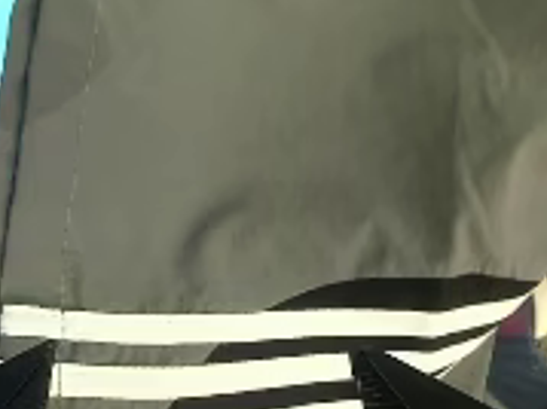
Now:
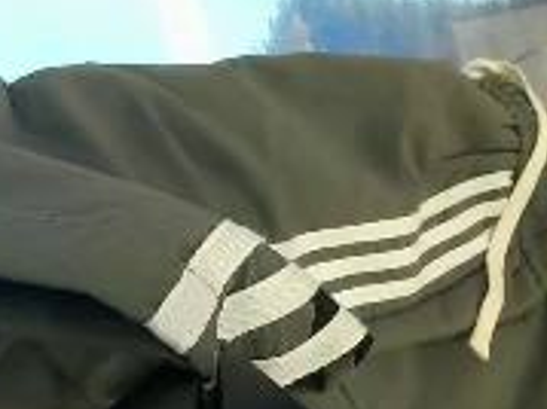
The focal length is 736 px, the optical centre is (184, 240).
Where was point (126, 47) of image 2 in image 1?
out of view
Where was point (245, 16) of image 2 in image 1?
out of view
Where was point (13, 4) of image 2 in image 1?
out of view
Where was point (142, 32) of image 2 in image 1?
out of view
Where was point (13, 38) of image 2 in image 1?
out of view
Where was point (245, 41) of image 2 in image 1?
out of view
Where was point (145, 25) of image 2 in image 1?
out of view
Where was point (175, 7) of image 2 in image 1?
out of view
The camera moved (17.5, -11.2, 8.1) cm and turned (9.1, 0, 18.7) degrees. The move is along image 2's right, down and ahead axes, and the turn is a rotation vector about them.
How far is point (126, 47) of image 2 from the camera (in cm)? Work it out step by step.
Same point in image 1: out of view, so can't triangulate
Estimated depth ≈ 34.9 cm
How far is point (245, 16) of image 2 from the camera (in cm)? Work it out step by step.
Same point in image 1: out of view, so can't triangulate
Estimated depth ≈ 39.7 cm
